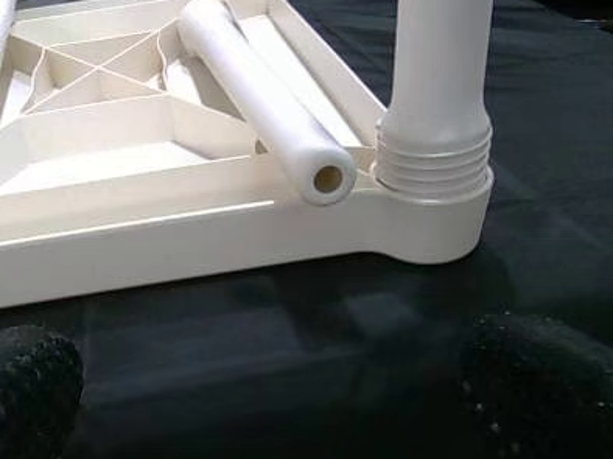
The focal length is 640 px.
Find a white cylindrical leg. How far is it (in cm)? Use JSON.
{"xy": [319, 165], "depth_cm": 24.7}
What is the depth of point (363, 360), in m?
0.26
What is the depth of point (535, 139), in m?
0.39
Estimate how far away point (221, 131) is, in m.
0.38
